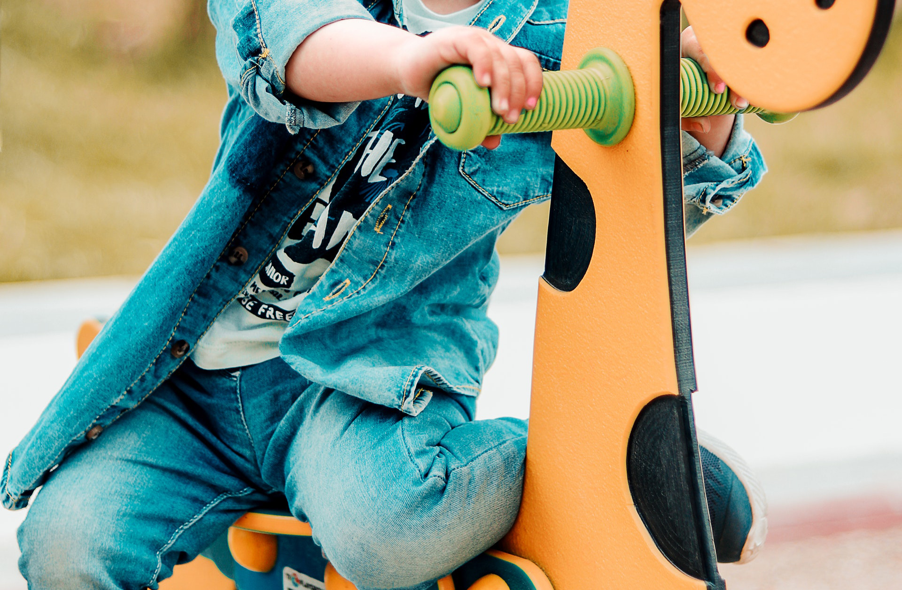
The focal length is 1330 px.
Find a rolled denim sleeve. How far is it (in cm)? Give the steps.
Pixel: (718, 176)
Opposite edges: (686, 232), (750, 135)
Size in pixels = √((750 − 686)² + (232 − 135)²) = 116 px
Real size ≈ 9.4 cm
Distance = focal length × real size / size in pixels = 1330 × 9.4 / 116 = 107.8 cm
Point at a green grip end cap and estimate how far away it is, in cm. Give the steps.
Pixel: (612, 96)
Opposite edges: (608, 49), (616, 144)
Size in pixels = √((616 − 608)² + (144 − 49)²) = 95 px
Real size ≈ 6.5 cm
Distance = focal length × real size / size in pixels = 1330 × 6.5 / 95 = 91.0 cm
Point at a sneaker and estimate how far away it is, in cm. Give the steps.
Pixel: (733, 501)
Opposite edges: (706, 432), (748, 561)
Size in pixels = √((748 − 706)² + (561 − 432)²) = 136 px
Real size ≈ 10.8 cm
Distance = focal length × real size / size in pixels = 1330 × 10.8 / 136 = 105.6 cm
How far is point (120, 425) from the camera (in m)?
1.250
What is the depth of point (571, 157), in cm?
96.2
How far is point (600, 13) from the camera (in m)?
0.918
